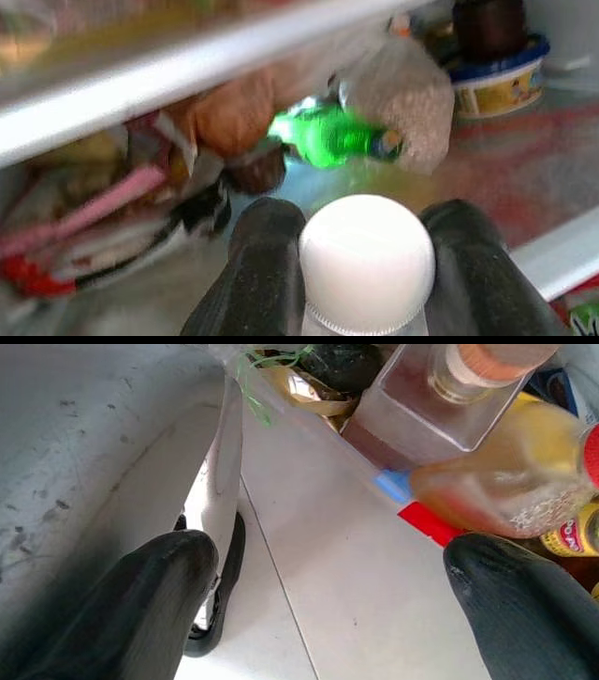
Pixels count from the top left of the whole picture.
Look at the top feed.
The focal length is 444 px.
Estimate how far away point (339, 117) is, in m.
0.432
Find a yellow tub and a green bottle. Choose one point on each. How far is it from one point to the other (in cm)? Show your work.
Yellow tub: pixel (500, 85), depth ≈ 42.0 cm
Green bottle: pixel (334, 136), depth ≈ 43.2 cm
Difference in the image plane ≈ 16.5 cm
Depth difference = 43.2 − 42.0 = 1.2 cm
Distance = √(difference in the image plane² + depth difference²) = √(16.5² + 1.2²) = 16.5 cm
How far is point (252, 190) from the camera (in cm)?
43.8
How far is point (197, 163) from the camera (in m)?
0.380
